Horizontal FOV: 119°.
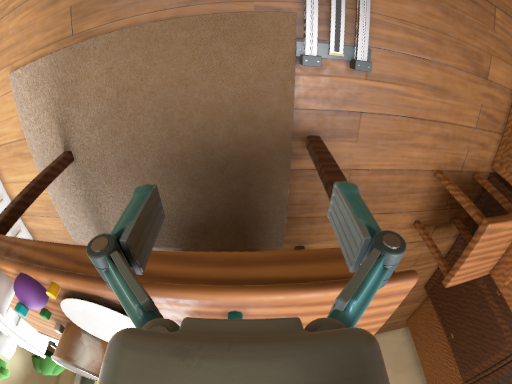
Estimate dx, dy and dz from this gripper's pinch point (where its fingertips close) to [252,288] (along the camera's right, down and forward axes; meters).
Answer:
(0.000, 0.152, 0.243)

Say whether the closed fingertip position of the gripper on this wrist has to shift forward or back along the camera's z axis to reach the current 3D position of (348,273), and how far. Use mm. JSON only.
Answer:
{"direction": "forward", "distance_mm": 292}

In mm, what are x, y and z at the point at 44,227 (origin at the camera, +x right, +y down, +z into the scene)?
(-1509, 253, 1293)

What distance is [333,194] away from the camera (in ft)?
0.430

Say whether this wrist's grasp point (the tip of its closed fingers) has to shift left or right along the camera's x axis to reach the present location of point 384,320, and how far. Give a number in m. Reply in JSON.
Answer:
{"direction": "right", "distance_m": 0.303}

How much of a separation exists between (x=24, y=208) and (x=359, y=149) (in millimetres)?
1438

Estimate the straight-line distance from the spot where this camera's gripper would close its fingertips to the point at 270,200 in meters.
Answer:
1.030

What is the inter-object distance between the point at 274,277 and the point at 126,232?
373 mm

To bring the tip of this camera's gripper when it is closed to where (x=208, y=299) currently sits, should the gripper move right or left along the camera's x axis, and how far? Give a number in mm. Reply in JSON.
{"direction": "left", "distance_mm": 72}

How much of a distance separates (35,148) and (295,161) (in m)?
1.372

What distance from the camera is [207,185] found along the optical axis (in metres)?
1.108

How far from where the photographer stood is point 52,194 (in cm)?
111.6

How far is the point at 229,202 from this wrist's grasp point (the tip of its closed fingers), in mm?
1037

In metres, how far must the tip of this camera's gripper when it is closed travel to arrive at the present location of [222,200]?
1.033

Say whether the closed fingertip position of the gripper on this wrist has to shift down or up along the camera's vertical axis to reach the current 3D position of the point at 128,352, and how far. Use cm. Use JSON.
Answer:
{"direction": "down", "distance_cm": 3.3}

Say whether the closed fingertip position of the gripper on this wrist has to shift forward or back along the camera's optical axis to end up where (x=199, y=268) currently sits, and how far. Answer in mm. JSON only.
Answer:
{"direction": "forward", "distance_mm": 311}

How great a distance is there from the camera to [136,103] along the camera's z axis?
2.864 ft

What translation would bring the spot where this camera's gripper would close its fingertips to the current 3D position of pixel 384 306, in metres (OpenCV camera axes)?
(0.267, 0.228, 0.281)

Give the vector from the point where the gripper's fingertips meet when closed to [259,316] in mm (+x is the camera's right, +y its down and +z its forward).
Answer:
(12, 220, 269)

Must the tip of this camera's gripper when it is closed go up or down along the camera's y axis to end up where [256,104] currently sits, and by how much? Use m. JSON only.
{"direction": "up", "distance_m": 0.338}
